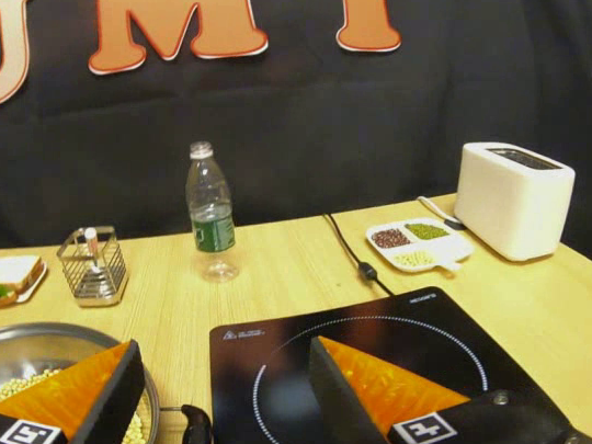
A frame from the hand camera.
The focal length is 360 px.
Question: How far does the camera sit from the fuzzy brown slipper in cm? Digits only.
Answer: not visible

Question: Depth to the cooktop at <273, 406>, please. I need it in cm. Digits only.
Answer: 25.9

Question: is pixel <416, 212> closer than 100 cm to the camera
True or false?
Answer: true

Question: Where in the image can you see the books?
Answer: not found

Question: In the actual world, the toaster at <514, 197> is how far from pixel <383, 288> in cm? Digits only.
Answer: 25.8

